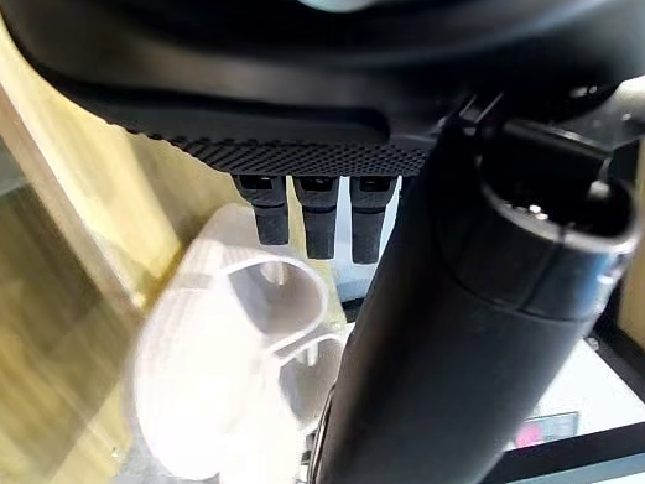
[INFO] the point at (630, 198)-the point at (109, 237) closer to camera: point at (630, 198)
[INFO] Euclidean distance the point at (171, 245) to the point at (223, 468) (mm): 145
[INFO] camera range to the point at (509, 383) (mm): 62
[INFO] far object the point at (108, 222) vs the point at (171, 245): point at (171, 245)
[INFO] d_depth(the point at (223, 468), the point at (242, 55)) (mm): 179
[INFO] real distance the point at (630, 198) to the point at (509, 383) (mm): 35
